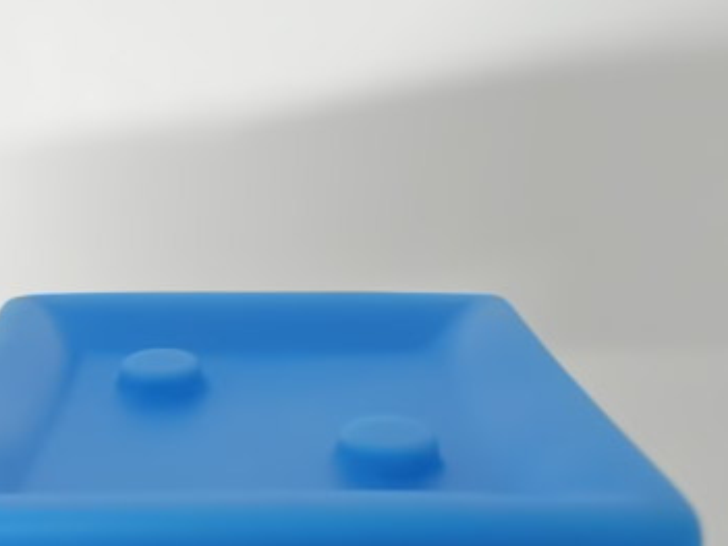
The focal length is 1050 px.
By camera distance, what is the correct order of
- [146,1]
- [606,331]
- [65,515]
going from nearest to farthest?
1. [65,515]
2. [146,1]
3. [606,331]

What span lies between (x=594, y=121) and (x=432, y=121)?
0.03 metres

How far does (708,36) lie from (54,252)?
0.13 meters

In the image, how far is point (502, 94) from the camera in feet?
0.67

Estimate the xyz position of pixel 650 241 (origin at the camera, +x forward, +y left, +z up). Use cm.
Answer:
(21.3, -5.6, 0.6)

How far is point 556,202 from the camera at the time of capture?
0.689 feet

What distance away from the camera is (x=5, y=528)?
6.7 cm

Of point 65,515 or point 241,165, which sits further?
point 241,165

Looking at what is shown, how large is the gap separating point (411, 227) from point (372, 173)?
0.044ft

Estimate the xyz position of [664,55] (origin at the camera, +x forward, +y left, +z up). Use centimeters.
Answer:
(20.5, -5.5, 4.0)

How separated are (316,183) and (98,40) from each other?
0.160 ft

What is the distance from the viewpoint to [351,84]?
7.94 inches

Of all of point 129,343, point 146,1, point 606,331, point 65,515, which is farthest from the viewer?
point 606,331

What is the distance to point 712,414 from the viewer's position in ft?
0.73

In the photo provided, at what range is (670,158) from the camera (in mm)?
210

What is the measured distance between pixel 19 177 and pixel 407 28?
0.260ft

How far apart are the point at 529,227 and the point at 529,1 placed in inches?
1.66

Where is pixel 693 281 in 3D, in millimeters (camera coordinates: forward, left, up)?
(216, -65, -2)

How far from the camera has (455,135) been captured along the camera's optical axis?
0.20 m

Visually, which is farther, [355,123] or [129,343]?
[355,123]

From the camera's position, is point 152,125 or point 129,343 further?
point 152,125

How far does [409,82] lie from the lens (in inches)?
7.97

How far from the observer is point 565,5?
0.660ft
